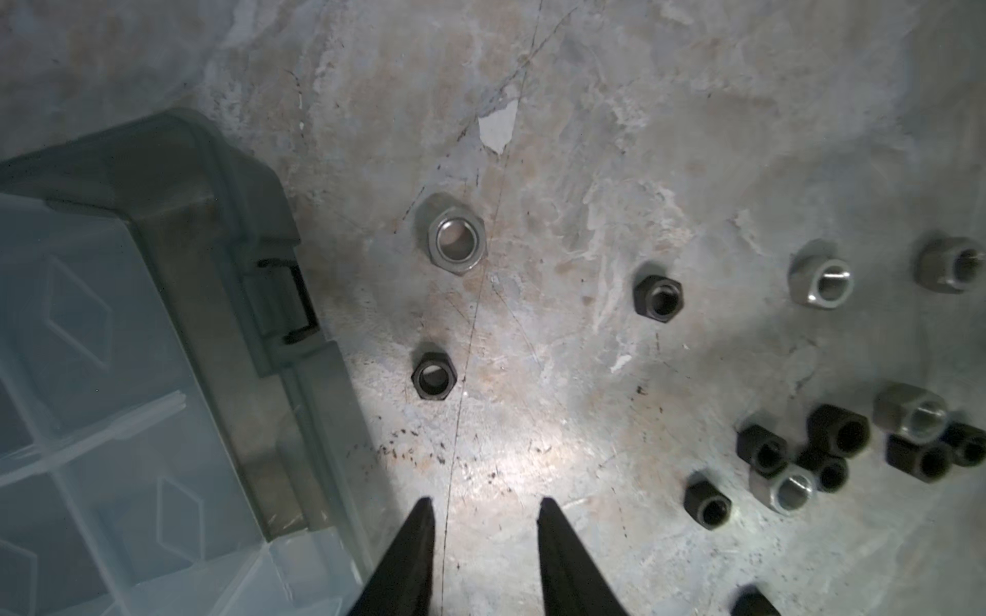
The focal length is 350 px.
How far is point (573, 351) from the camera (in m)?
0.160
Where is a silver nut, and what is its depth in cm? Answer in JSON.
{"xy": [819, 281], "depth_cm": 15.8}
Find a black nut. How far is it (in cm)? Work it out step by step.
Position in the image: (659, 296)
Edge pixels: (634, 290), (683, 306)
Size in pixels = √((683 − 634)² + (306 − 290)²) = 52 px
True size ≈ 2.1 cm
Depth = focal length × true size / size in pixels = 350 × 2.1 / 52 = 14.1 cm
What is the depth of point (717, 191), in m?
0.154
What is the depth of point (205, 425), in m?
0.145
